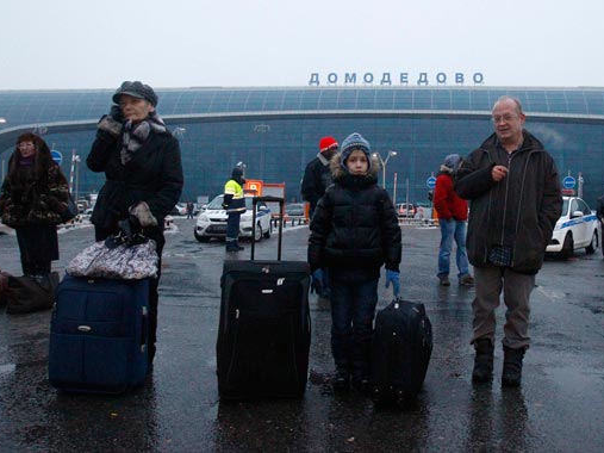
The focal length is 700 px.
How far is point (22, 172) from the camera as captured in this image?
277 inches

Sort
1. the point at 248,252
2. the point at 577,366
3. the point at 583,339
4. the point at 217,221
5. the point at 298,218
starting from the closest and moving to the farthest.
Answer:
the point at 577,366
the point at 583,339
the point at 248,252
the point at 217,221
the point at 298,218

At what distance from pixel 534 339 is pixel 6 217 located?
17.0 feet

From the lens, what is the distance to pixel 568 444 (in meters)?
3.58

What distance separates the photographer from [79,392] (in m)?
4.31

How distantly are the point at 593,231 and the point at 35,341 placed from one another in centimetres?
1501

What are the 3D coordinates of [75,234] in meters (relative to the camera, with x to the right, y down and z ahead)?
(-6.56, 0.22, 20.48)

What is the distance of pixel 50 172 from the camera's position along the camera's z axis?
710 centimetres

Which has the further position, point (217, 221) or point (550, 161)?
point (217, 221)

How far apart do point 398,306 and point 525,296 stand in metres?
1.02

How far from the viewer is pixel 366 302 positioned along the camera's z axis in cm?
459

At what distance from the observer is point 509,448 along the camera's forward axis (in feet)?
11.5

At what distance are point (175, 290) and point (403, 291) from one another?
2.94 m

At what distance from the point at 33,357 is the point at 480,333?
10.7ft

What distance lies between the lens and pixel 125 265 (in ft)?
14.0

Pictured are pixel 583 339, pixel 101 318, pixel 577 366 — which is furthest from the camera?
pixel 583 339

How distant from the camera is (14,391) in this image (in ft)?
14.4

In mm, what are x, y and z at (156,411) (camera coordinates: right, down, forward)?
(-831, 1060, 4038)

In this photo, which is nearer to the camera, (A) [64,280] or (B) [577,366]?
(A) [64,280]

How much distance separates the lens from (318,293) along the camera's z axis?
26.4 ft

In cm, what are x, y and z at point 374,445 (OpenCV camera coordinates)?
(36, 110, 352)

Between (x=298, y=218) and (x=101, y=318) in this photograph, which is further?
(x=298, y=218)

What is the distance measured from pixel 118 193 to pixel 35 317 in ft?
9.04
